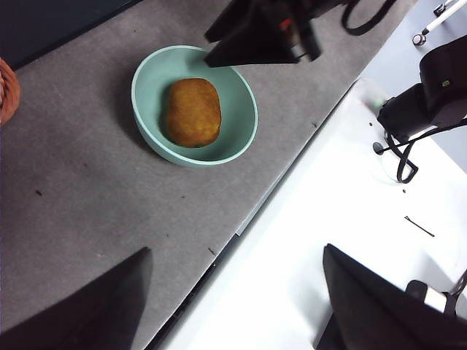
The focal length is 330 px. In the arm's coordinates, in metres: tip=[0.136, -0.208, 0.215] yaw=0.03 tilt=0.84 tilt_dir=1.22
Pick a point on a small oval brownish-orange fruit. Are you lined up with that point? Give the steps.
Small oval brownish-orange fruit: pixel (193, 112)
Going straight down, the gripper lands at: (155, 292)
Error right in the picture ~ 0.012 m
Error up in the picture ~ 0.156 m
Picture right, in the arm's axes = (cos(yaw), sin(yaw)) = (cos(0.03), sin(0.03)) = (1.000, 0.030)
Picture up, in the arm's axes = (-sin(yaw), cos(yaw)) = (-0.030, 1.000)
Move = error right * picture right + error up * picture up = 0.012 * (1.000, 0.030) + 0.156 * (-0.030, 1.000) = (0.007, 0.156) m
Goal = tip + move = (0.136, -0.208) + (0.007, 0.156) = (0.143, -0.052) m
Length of the move = sqrt(0.007**2 + 0.156**2) = 0.156 m
Lined up (within 0.02 m)? 0.156 >= 0.02, so no
